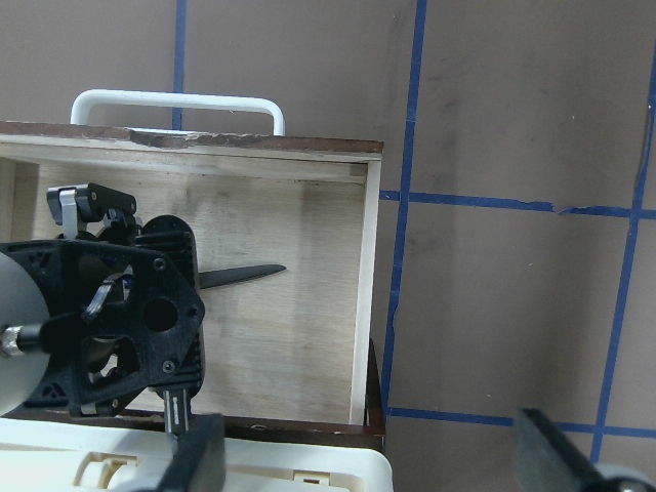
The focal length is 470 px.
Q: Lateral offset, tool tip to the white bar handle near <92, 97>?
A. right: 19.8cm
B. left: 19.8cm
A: B
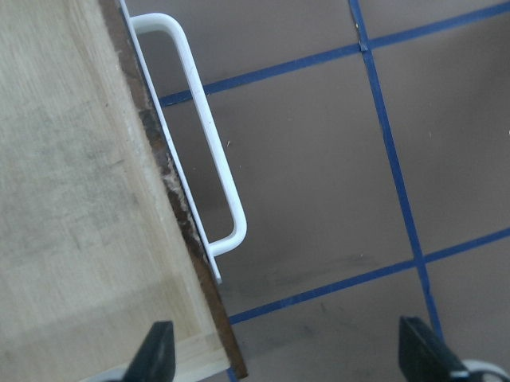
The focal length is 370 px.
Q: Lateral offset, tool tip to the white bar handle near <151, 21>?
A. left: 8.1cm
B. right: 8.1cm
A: A
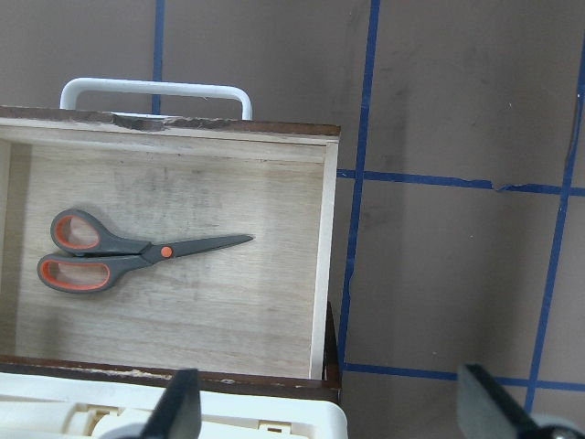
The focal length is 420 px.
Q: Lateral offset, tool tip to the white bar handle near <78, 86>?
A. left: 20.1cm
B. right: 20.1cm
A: A
